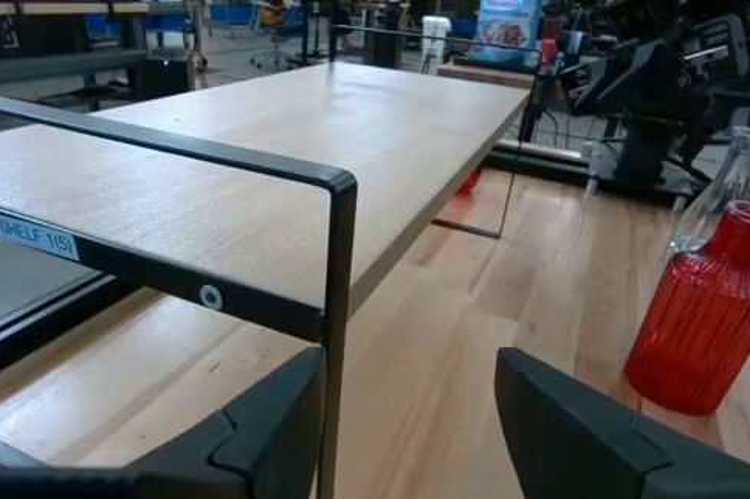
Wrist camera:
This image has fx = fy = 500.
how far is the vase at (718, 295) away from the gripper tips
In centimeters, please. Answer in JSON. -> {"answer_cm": 25}
